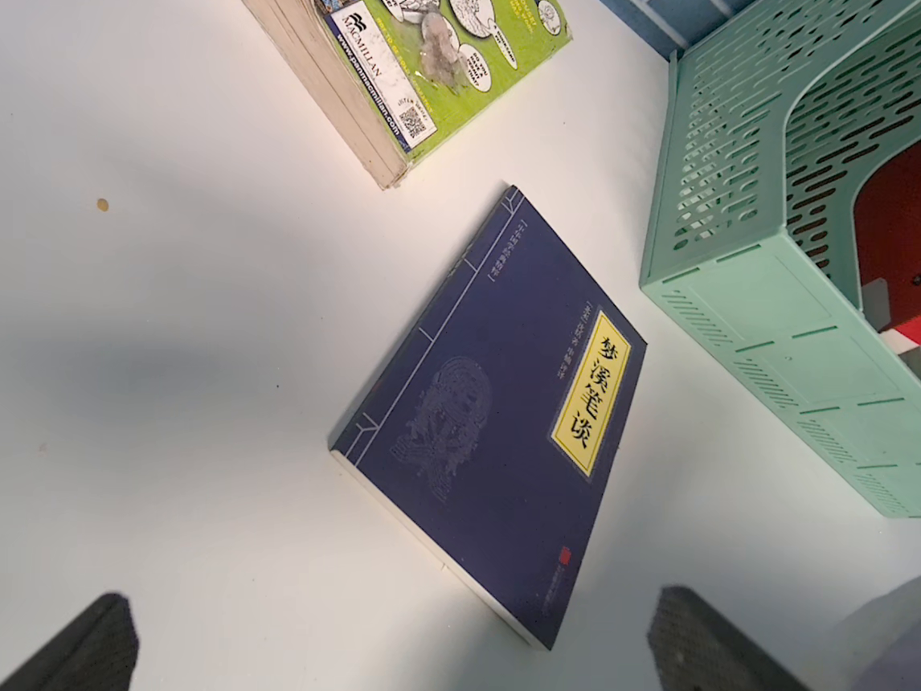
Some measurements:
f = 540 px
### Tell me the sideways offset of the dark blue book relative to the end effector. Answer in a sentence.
For the fingers to line up with the dark blue book, the hand should shift 4.6 centimeters to the right.

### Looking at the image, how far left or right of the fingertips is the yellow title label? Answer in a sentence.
In the left-right direction, the yellow title label is displaced from the claw by 12.0 centimeters to the right.

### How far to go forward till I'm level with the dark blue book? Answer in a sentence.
The forward offset of the dark blue book from the gripper's fingertips along the tool axis is 14.4 centimeters.

